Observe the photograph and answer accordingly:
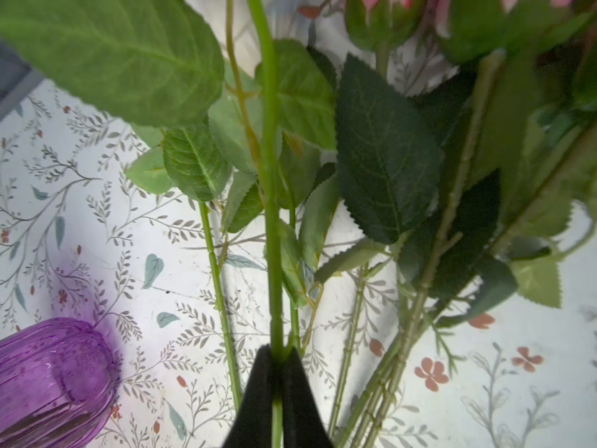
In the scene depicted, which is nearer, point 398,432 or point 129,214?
point 398,432

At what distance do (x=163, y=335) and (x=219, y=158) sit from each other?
14.4cm

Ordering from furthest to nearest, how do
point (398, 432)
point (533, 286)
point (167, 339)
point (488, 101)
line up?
point (167, 339) > point (398, 432) > point (533, 286) > point (488, 101)

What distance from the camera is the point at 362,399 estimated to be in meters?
0.155

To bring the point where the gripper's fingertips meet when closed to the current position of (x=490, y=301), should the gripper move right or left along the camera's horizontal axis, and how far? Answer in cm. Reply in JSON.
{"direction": "right", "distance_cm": 8.7}

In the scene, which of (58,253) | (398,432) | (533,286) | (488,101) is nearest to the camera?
(488,101)

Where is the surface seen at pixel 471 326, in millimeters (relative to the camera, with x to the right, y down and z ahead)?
(94, 52, 147)

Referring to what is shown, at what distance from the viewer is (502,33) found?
93mm

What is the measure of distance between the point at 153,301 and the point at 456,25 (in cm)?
24.6

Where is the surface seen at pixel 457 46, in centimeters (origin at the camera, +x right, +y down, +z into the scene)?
(6.2, -6.6, 10.3)

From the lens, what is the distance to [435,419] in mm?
154

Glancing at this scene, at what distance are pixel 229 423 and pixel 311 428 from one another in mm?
167

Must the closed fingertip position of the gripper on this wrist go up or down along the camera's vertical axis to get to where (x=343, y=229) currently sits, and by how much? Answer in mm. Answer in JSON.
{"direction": "up", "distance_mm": 46}

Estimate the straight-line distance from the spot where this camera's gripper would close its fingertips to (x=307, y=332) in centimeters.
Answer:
6.3

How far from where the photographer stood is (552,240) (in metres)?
0.111

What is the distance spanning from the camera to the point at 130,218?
20.4cm

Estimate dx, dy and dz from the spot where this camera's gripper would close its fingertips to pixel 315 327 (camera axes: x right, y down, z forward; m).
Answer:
(0.019, 0.015, 0.074)

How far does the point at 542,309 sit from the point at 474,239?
0.074 meters

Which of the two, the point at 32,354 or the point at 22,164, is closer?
the point at 32,354

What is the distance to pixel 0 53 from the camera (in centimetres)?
22.8

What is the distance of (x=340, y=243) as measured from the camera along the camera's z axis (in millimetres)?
162

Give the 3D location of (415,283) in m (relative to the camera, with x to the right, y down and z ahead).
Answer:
(0.054, 0.026, 0.123)

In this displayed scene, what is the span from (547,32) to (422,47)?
64 millimetres

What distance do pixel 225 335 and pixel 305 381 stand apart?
119 mm

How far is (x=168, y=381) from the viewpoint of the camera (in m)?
0.202

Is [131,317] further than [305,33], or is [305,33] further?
[131,317]

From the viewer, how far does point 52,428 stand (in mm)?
169
